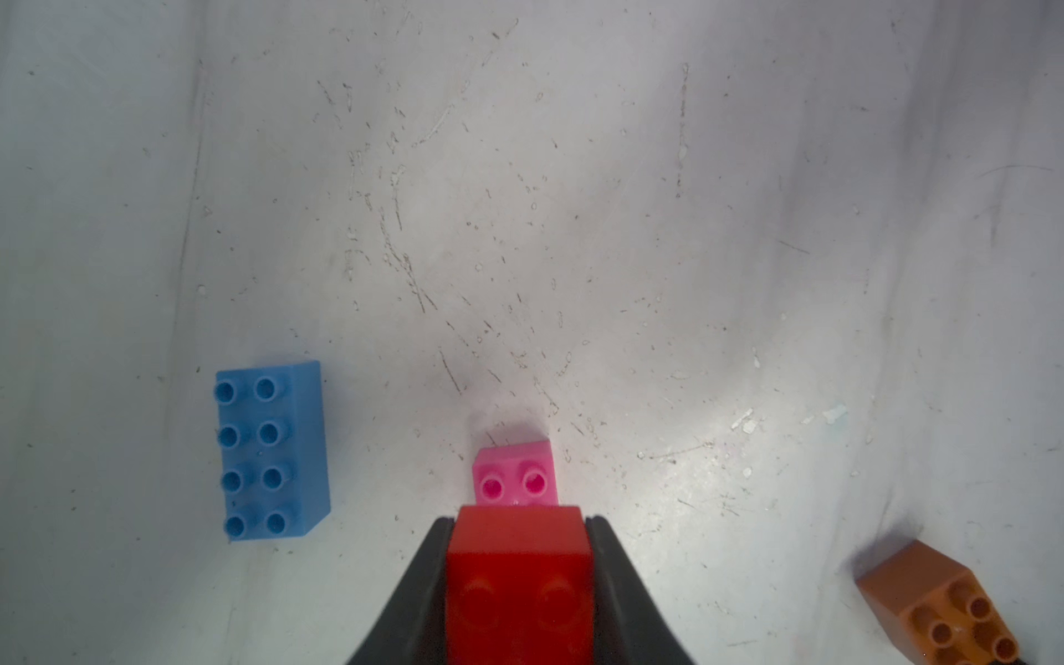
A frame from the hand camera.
Roughly how long would you say the blue brick seen at (270, 451) is? Answer in a sentence.
=> The estimated length of the blue brick seen at (270, 451) is 2.4 in.
Depth-wise, which is further back, the pink brick seen at (515, 474) or the red lego brick seen at (518, 576)? Answer in a sentence.
=> Between the pink brick seen at (515, 474) and the red lego brick seen at (518, 576), the greater distance from the camera belongs to the pink brick.
I need the actual distance from the pink brick seen at (515, 474) to the blue brick seen at (270, 451), not the on-screen one. Answer in a sentence.
=> The actual distance between the pink brick seen at (515, 474) and the blue brick seen at (270, 451) is close to 3.8 in.
